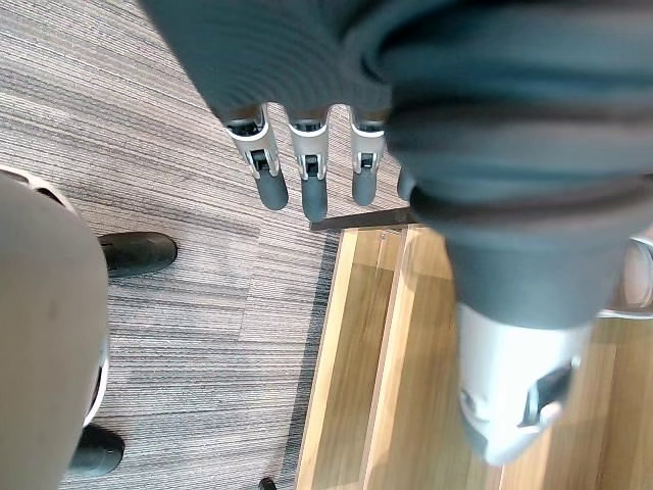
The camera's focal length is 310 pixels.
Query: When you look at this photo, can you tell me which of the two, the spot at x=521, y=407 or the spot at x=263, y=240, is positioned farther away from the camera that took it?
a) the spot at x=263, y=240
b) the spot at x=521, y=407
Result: a
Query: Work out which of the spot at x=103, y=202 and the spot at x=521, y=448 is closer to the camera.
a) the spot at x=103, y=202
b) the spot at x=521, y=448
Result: b
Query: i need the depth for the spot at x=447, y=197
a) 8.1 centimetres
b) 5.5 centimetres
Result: b
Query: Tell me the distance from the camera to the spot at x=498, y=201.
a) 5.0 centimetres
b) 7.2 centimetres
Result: a
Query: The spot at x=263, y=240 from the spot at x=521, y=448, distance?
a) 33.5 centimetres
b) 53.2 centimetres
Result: b
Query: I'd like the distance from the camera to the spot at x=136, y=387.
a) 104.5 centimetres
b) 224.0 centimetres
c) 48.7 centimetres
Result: c
